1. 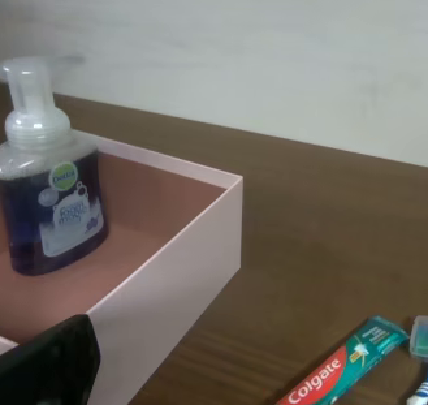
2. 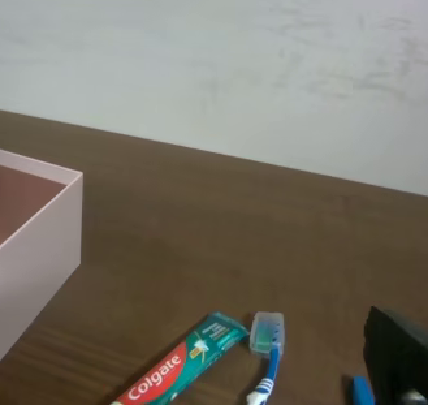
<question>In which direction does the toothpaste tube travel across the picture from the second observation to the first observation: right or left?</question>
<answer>Right</answer>
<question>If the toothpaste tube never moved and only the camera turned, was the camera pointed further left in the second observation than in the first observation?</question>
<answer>No</answer>
